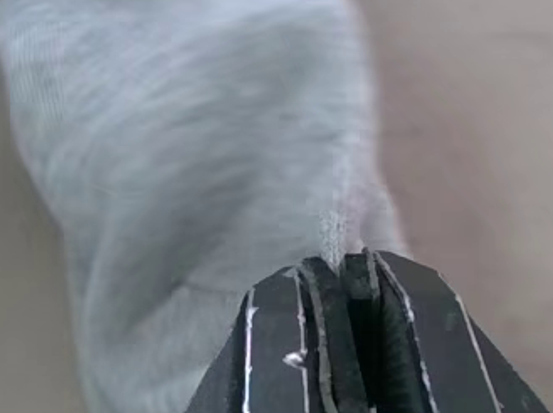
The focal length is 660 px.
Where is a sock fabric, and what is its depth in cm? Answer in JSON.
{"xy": [180, 49], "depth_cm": 13.7}
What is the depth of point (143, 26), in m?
0.148
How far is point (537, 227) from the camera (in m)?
0.128
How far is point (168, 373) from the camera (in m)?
0.123
